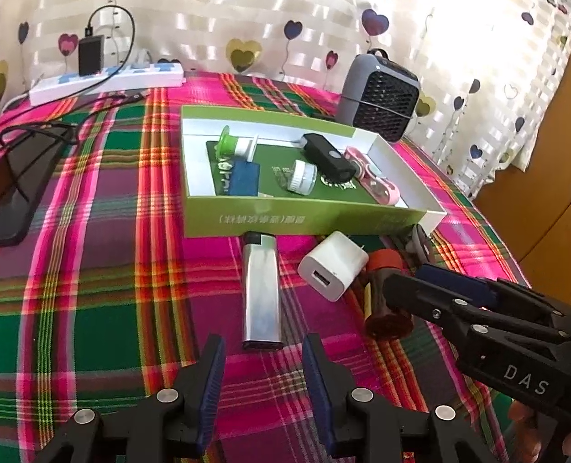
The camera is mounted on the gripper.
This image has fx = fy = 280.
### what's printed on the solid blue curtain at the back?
Curtain is whitish, printed with hearts

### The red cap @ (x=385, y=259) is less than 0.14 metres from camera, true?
No

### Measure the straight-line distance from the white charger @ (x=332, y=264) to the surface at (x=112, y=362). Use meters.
It's about 0.136 metres.

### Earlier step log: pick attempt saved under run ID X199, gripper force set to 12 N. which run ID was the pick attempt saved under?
The pick attempt was saved under run ID X199.

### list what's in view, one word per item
box, charger, curtain, tablecloth, gripper, cables

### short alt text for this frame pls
Gripper over small items on plaid cloth

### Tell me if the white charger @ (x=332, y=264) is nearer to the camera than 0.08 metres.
No

